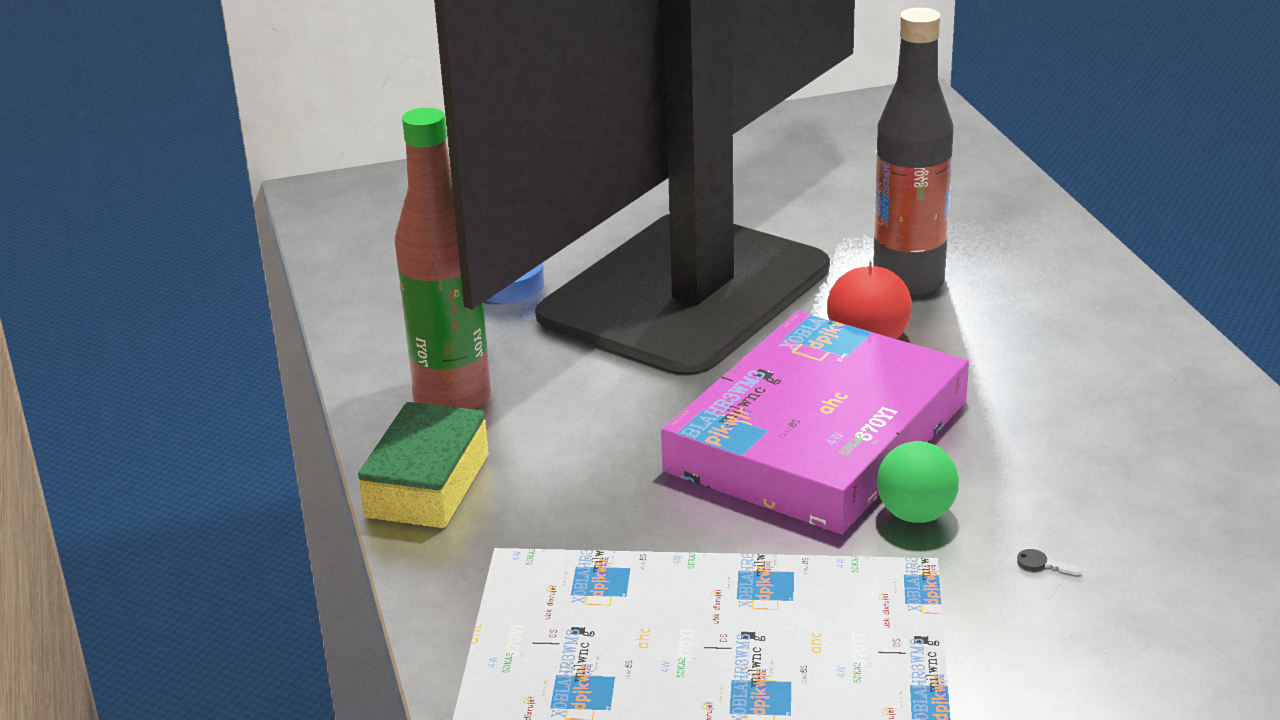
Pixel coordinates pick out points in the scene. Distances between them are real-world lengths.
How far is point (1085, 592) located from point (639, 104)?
492 millimetres

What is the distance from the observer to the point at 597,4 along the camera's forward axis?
134.6cm

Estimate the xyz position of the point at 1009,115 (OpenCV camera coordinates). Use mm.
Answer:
(703, -465, 3604)

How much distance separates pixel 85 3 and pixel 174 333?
5.175ft

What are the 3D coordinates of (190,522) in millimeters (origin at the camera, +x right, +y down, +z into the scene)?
(-612, 221, 2577)

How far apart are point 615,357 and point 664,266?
0.134 m

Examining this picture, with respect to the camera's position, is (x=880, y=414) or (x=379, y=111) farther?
(x=379, y=111)

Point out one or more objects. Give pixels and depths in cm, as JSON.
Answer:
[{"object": "monitor", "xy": [612, 133], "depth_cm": 140.8}, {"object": "key", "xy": [1041, 562], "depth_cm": 124.2}]

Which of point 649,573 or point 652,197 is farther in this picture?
point 652,197

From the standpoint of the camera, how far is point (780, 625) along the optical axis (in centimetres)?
120.2

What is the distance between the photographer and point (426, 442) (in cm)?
132.5

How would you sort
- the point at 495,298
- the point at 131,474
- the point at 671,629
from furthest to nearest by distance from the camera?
the point at 131,474, the point at 495,298, the point at 671,629

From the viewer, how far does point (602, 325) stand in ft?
4.954

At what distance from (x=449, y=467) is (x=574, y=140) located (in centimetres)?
25.7

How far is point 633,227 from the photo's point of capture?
1673 mm

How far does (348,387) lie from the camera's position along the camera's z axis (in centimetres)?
146.3

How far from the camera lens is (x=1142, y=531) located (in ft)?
4.175

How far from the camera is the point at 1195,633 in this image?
3.877 ft
